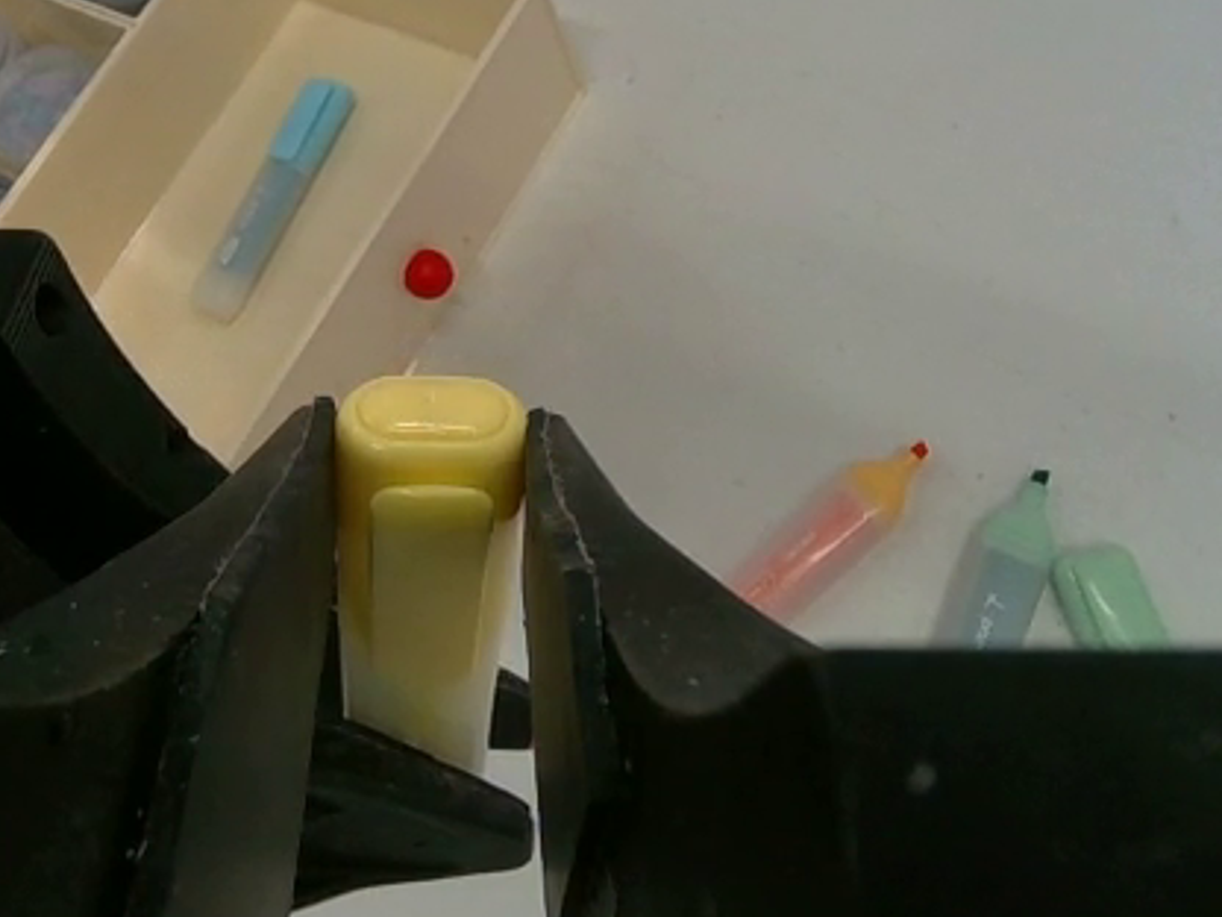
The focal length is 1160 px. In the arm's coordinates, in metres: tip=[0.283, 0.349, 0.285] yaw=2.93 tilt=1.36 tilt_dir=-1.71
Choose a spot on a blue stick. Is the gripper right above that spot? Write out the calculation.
Blue stick: at (277, 195)
Spot straight below the gripper: (434, 442)
Offset right in the picture ≈ -0.174 m
Offset up in the picture ≈ 0.217 m
Picture right, in the arm's axes = (cos(yaw), sin(yaw)) = (cos(2.93), sin(2.93)) = (-0.978, 0.210)
Picture up, in the arm's axes = (-sin(yaw), cos(yaw)) = (-0.210, -0.978)
Move = offset right × picture right + offset up × picture up = -0.174 × (-0.978, 0.210) + 0.217 × (-0.210, -0.978) = (0.125, -0.249) m
Goal = tip + move = (0.283, 0.349) + (0.125, -0.249) = (0.408, 0.100) m
Length of the move = √(0.125² + (-0.249)²) = 0.279 m
Lined up (within 0.02 m)? 0.279 ≥ 0.02, so no
